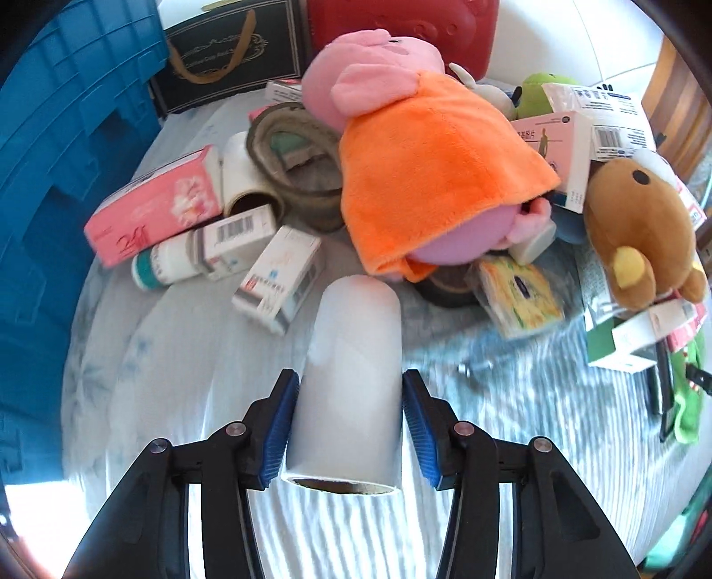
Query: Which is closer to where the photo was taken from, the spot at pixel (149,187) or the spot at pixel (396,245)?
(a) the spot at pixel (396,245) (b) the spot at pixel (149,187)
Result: a
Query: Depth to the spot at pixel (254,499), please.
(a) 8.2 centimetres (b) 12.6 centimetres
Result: b
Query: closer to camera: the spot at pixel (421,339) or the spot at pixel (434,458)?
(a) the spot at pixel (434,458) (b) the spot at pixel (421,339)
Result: a
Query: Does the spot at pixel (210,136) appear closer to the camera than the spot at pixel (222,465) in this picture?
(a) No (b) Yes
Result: a
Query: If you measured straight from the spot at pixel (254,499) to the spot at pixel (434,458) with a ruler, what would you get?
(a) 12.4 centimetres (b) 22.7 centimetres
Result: a
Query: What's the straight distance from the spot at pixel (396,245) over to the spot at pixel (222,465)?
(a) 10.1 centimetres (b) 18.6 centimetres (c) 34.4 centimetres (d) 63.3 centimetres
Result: a
